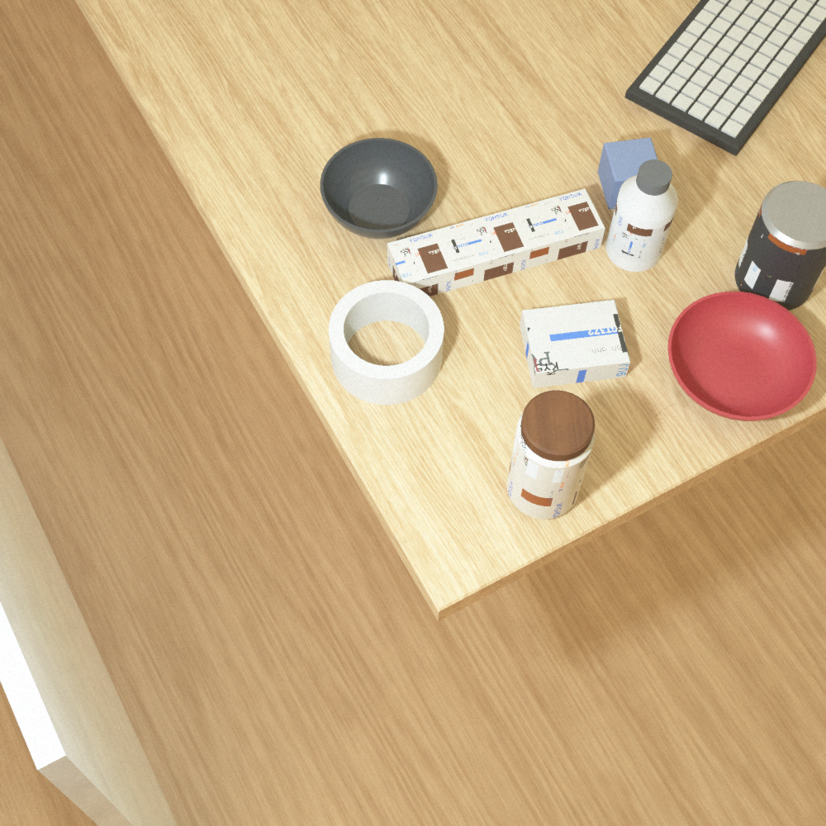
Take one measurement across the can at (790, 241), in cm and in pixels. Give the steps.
Physical span ≈ 11.1 cm
Endpoints: (767, 298), (814, 183)
Apparent span = √((814 − 767)² + (298 − 183)²) = 124 px
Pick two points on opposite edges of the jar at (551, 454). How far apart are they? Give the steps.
Physical span ≈ 6.0 cm
Endpoints: (513, 447), (587, 461)
Apparent span = √((587 − 513)² + (461 − 447)²) = 75 px
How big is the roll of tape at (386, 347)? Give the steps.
Physical span ≈ 11.2 cm
Endpoints: (386, 280), (386, 404)
Apparent span = 404 − 280 = 124 px
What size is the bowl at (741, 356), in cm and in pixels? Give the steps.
Physical span ≈ 12.9 cm
Endpoints: (669, 356), (815, 356)
Apparent span = 815 − 669 = 146 px
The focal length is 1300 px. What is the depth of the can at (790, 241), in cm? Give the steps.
Distance from the camera = focal length × physical span ÷ apparent span = 1300 × 11.1 ÷ 124 = 116.4 cm
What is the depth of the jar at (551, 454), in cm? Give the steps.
Distance from the camera = focal length × physical span ÷ apparent span = 1300 × 6.0 ÷ 75 = 104.0 cm
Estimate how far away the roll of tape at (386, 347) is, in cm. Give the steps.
Distance from the camera = focal length × physical span ÷ apparent span = 1300 × 11.2 ÷ 124 = 117.4 cm
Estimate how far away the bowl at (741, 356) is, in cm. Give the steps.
Distance from the camera = focal length × physical span ÷ apparent span = 1300 × 12.9 ÷ 146 = 114.9 cm
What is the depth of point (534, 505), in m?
1.095
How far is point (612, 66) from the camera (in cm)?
136.0
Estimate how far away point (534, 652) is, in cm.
180.4
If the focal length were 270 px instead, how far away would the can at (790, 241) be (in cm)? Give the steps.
Distance from the camera = focal length × physical span ÷ apparent span = 270 × 11.1 ÷ 124 = 24.2 cm
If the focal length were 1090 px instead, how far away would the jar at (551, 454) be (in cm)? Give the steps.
Distance from the camera = focal length × physical span ÷ apparent span = 1090 × 6.0 ÷ 75 = 87.2 cm
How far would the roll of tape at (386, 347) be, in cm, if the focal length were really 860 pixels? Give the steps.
Distance from the camera = focal length × physical span ÷ apparent span = 860 × 11.2 ÷ 124 = 77.7 cm
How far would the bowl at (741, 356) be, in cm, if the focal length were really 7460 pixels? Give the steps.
Distance from the camera = focal length × physical span ÷ apparent span = 7460 × 12.9 ÷ 146 = 659.1 cm
